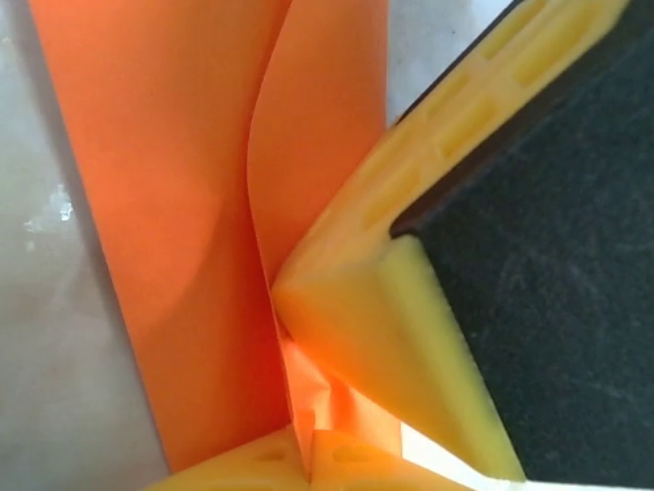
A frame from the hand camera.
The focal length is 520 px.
In this picture, how far from the camera is the spot at pixel x=169, y=405?
about 7.7 centimeters
When you look at this picture and think about how far things are from the camera, which would you say is nearer, the spot at pixel x=350, y=294 or the spot at pixel x=383, y=48?
the spot at pixel x=350, y=294
what is distance between the spot at pixel x=383, y=48 and the spot at pixel x=45, y=12
about 6.3 centimeters
Need depth of the spot at pixel x=317, y=294 from the camera.
about 7.0 centimeters
Range to the spot at pixel x=199, y=69?
about 8.0 centimeters
please estimate depth for the spot at pixel x=194, y=99
about 8.0 centimeters
